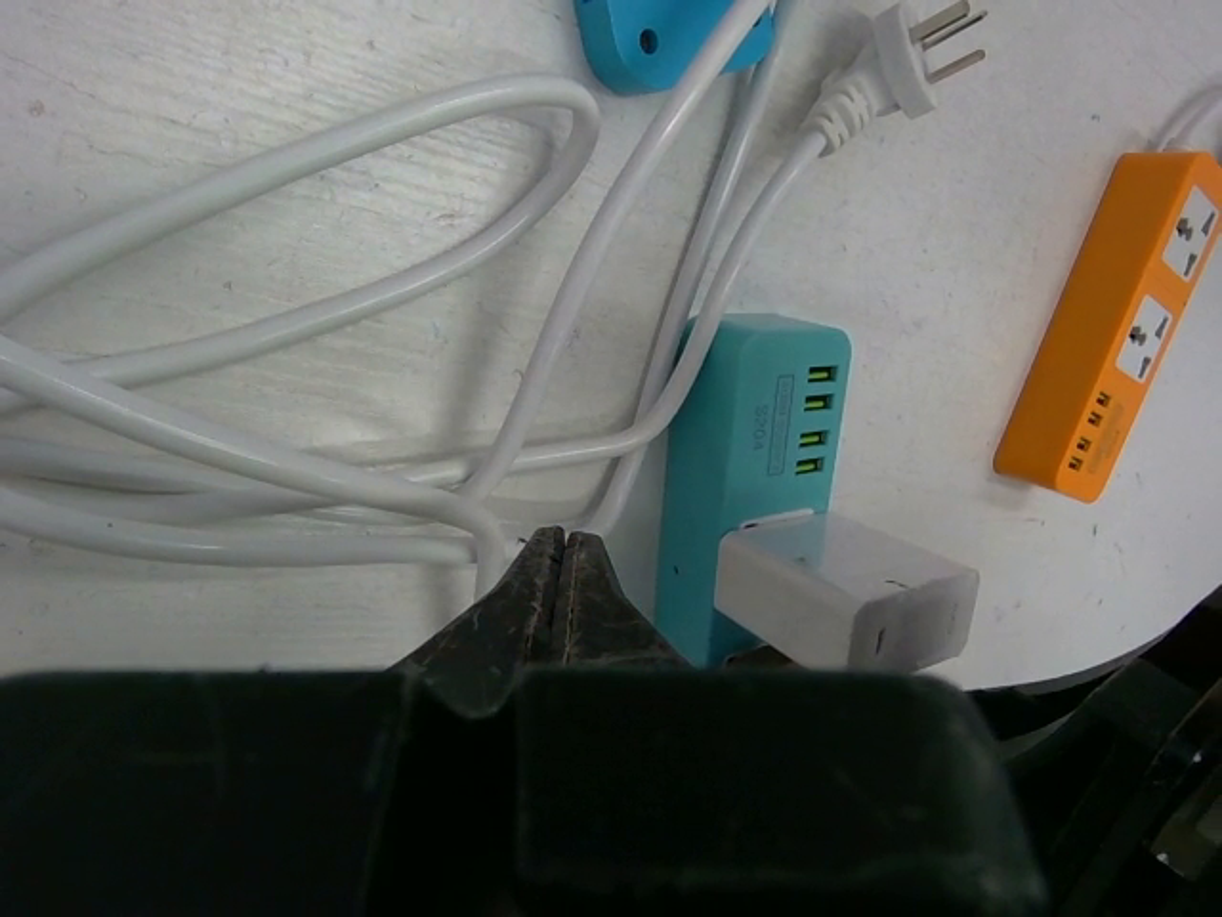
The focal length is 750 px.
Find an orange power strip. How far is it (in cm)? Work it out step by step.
Location: (1152, 237)
Opposite edges: (1046, 486), (1189, 152)
Span in the image = √((1189 − 1046)² + (486 − 152)²) = 363 px
Actual span ≈ 15.4 cm
Depth = focal length × actual span ÷ span in the image = 750 × 15.4 ÷ 363 = 31.8 cm
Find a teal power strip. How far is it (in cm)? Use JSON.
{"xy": [757, 425], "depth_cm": 23.3}
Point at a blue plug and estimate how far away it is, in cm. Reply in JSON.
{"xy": [642, 42], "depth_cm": 19.8}
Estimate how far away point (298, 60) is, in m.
0.169
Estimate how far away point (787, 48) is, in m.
0.234
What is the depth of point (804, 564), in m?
0.217
